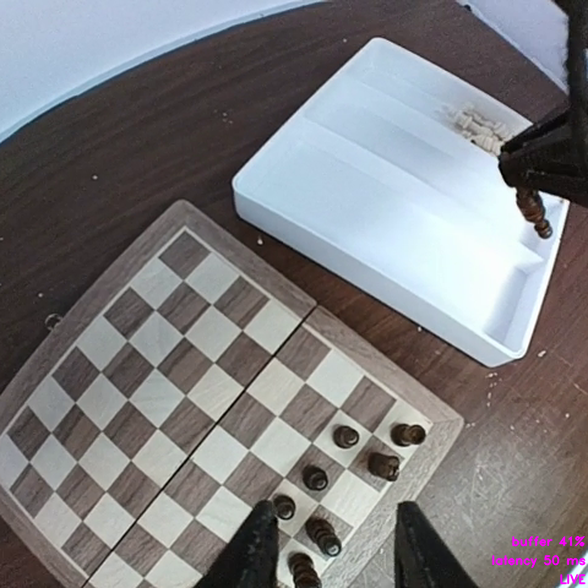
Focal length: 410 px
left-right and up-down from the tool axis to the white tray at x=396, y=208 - 5.3 cm right; 1.6 cm up
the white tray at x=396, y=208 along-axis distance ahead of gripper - 31.0 cm
